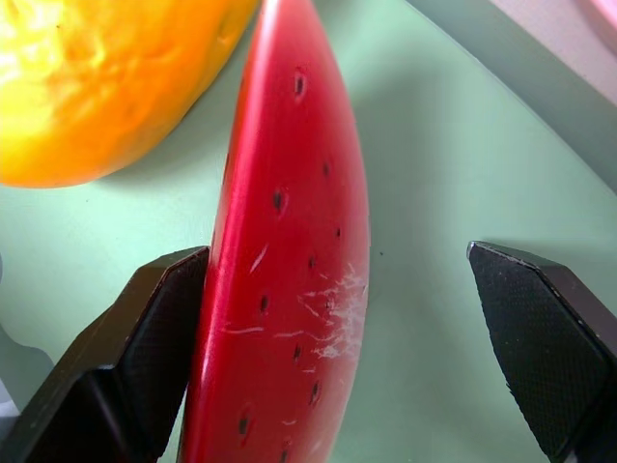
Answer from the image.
### Point 136,364 is how far from the camera, in millimeters? No need to be exact.
61 mm

### From where the camera is, is point 18,352 the more distant one compared to point 261,47? Answer yes or no.
Yes

### How much distance lies between point 136,364 and point 584,156, point to point, in millimeters? No need to be exact.
122 mm

### Pick the nearer of point 584,156 and point 267,256.
Point 267,256

### How far away does point 179,276 sit from the point where this was shot, in millimeters? No need to be exact.
74 mm

### Need depth of point 50,151 from the camera. [millimeters] No need to be exact.
90 mm

